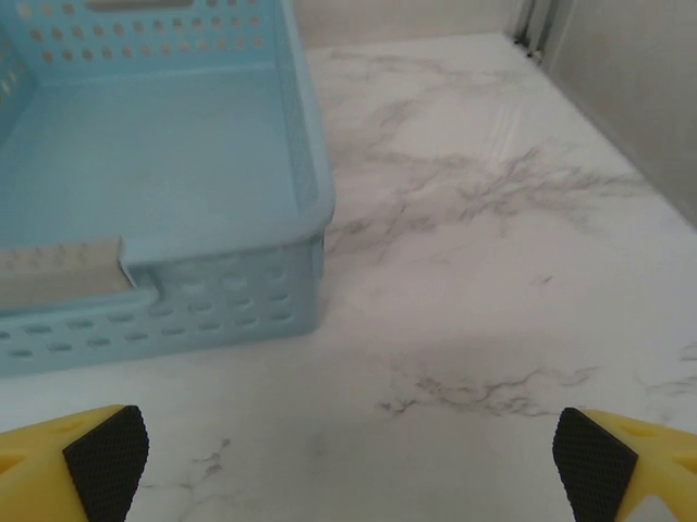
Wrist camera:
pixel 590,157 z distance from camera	29.0 cm.
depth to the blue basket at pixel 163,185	26.4 cm.
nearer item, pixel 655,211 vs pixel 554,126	Pixel 655,211.
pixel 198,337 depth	18.6 cm.
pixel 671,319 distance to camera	20.7 cm.
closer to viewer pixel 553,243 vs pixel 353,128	Pixel 553,243.
